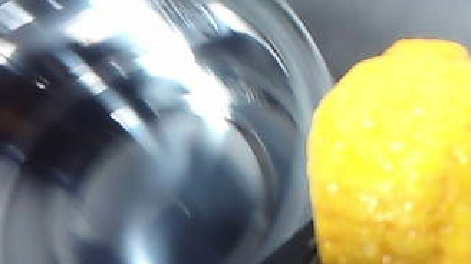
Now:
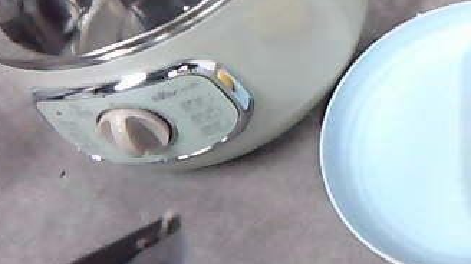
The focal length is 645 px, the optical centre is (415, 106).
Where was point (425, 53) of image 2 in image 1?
out of view
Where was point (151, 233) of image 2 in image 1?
on the gripper
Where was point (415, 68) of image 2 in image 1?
out of view
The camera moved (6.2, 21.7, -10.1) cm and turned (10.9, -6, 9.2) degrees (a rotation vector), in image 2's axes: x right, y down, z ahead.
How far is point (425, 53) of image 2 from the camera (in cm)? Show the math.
In image 1: out of view, so can't triangulate
Estimated depth ≈ 45.8 cm
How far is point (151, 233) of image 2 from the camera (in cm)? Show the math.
In image 1: it moves with the camera, so can't triangulate
Estimated depth ≈ 11.5 cm
